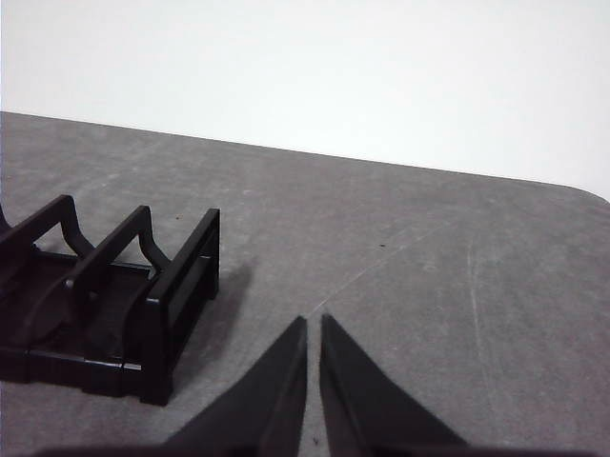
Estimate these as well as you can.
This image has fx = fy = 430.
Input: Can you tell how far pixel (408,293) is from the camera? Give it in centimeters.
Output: 39.4 cm
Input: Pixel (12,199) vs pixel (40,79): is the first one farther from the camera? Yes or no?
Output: No
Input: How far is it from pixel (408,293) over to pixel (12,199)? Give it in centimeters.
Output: 42.3 cm
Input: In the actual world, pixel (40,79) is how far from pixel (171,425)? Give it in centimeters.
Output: 68.7 cm
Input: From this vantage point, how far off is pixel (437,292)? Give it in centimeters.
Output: 40.1 cm
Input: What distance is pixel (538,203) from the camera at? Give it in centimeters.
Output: 64.8 cm
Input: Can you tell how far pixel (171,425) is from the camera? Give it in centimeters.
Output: 24.9 cm
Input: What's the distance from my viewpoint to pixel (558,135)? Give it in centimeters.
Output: 69.7 cm
